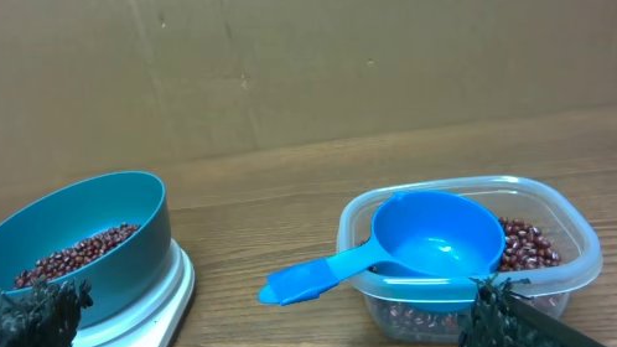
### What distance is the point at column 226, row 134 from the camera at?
64.7 cm

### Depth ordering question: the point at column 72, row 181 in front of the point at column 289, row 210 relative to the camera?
No

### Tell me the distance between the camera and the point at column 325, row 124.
62.4 cm

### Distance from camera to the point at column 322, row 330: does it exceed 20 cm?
Yes

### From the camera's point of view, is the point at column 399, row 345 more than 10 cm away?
Yes

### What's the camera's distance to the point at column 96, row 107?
64.3 cm

